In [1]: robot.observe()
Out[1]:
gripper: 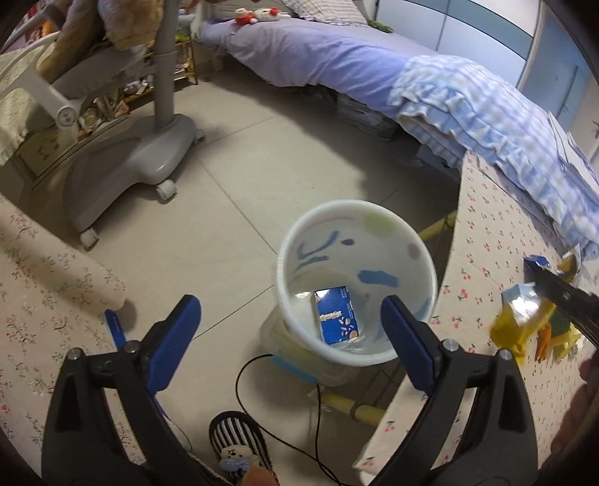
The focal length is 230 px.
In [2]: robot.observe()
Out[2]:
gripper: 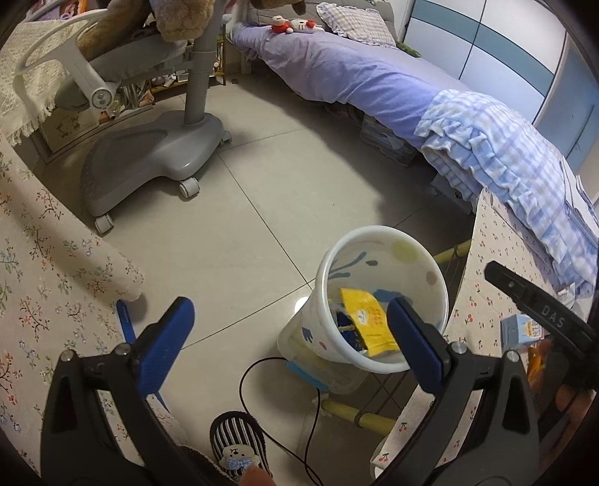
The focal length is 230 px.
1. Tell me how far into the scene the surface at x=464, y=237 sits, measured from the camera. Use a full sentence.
The surface at x=464, y=237 is at a depth of 73 cm.
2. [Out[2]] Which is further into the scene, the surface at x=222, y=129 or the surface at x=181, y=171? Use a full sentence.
Of the surface at x=222, y=129 and the surface at x=181, y=171, the more remote from the camera is the surface at x=222, y=129.
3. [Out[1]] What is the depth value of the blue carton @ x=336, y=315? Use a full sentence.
In camera coordinates, the blue carton @ x=336, y=315 has a depth of 35 cm.
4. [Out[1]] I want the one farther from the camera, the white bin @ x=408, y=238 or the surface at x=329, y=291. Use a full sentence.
From the camera's viewpoint, the farther of the white bin @ x=408, y=238 and the surface at x=329, y=291 is the surface at x=329, y=291.
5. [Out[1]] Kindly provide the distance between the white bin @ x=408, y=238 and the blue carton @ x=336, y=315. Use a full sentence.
The real-world distance between the white bin @ x=408, y=238 and the blue carton @ x=336, y=315 is approximately 17 cm.
